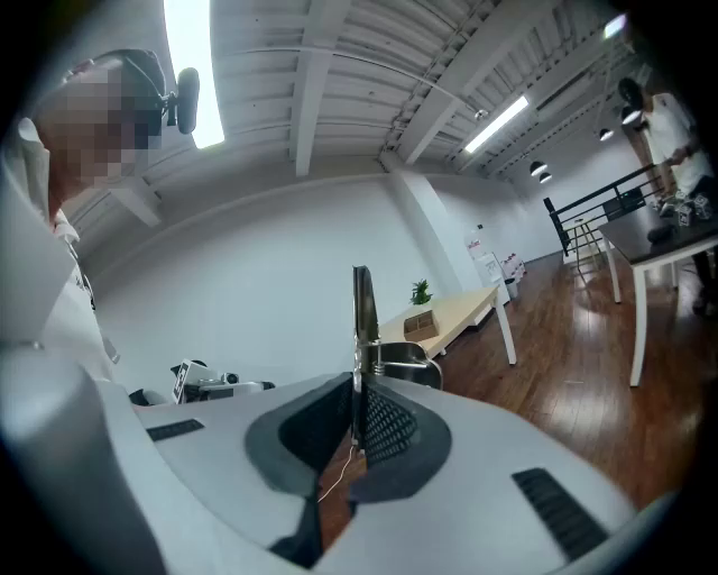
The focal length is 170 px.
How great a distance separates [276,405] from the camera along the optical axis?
0.220ft

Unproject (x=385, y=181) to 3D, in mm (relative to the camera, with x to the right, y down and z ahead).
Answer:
(410, -1565, 2213)

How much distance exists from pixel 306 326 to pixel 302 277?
47.2 cm

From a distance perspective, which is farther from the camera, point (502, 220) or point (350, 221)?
point (502, 220)

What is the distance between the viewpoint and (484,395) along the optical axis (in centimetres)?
100.6

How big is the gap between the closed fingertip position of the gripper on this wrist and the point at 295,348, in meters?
1.576

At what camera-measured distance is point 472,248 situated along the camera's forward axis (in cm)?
221.0

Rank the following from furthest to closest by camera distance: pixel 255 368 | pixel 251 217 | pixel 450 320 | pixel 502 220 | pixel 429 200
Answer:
pixel 502 220, pixel 429 200, pixel 251 217, pixel 255 368, pixel 450 320

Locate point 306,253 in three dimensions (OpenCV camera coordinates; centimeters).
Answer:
(-51.6, -36.7, 168.3)

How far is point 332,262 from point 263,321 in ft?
2.955

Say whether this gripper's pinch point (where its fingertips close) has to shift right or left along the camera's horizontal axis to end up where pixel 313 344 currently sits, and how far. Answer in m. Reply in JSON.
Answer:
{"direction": "left", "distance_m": 0.408}

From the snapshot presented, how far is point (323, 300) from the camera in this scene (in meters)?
1.651

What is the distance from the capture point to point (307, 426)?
0.066m

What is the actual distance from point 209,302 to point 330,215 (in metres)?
1.559

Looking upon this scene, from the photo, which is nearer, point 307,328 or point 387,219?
point 307,328

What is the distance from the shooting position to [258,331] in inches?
55.60

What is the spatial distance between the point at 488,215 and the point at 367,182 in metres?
2.864

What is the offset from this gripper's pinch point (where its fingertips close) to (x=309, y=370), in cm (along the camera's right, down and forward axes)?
(-44.7, 71.3, 138.0)

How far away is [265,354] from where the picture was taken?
4.567 feet

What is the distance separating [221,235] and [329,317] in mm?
1412

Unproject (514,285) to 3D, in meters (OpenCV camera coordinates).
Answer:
(2.545, -0.051, 2.171)

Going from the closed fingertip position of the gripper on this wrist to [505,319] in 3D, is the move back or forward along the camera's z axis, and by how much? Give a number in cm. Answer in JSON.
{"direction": "forward", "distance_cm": 97.2}

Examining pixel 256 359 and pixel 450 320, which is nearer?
pixel 450 320

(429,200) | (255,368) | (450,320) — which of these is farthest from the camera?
(429,200)

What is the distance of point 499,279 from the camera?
2144 millimetres

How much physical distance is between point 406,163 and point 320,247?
1794 millimetres

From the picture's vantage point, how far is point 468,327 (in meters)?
2.064
